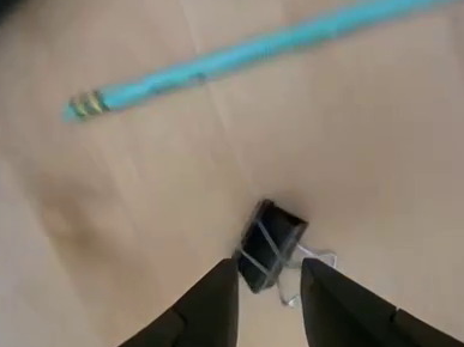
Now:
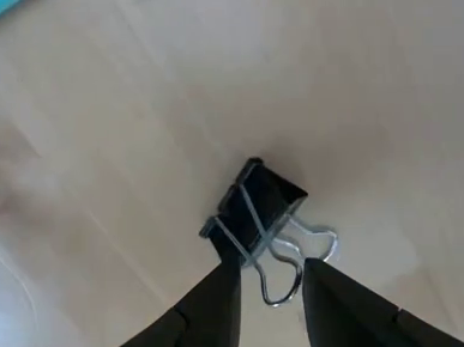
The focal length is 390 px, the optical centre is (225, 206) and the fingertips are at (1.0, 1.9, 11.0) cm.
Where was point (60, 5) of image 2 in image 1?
[178, 102]
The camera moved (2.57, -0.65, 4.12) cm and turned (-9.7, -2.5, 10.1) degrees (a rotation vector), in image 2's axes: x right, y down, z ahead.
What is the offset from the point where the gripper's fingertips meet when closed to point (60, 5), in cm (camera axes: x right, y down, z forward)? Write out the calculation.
In image 1: (178, 102)
Lens distortion: small
Corrected for the turn = (178, 102) rotated by (9.7, 2.5, -10.1) degrees = (168, 38)
Shift in x = 168 - 60 = 108 px
Pixels from centre = 168 - 225 = -57 px
Depth = (focal length * move right - pixels from centre * move ahead) / shift = (390 * 2.57 - (-57) * 4.12) / 108 = (1002.3 - (-234.84)) / 108 = 1237.14 / 108 = 11.5 cm
Right of the camera = (x - centre x) * depth / focal length = (60 - 225) * 11.5 / 390 = -4.9 cm
Down from the camera = (y - centre y) * depth / focal length = (5 - 206) * 11.5 / 390 = -5.9 cm
From the fingertips = (right, down, depth) - fingertips = (-4.9, -5.9, 11.5) - (1.0, 1.9, 11.0) = (-5.9, -7.8, 0.5) cm
Would closing now pinch that exact spot? no
